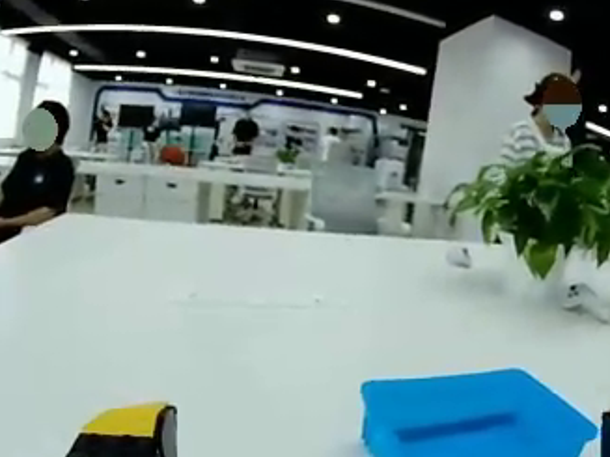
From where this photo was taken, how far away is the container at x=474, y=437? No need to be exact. about 295 mm
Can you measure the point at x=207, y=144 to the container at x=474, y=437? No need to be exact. about 5364 mm
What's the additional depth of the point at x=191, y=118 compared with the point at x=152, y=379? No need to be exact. about 4866 mm
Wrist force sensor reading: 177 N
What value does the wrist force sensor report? 177 N
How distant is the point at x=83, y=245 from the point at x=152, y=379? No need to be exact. about 545 mm
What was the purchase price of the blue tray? The purchase price of the tray cannot be determined from the photograph.
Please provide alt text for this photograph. A white table in a bright, open-plan office, with a blue tray and a leafy plant on the right and several people in the background.
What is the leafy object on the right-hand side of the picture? It is a green plant.
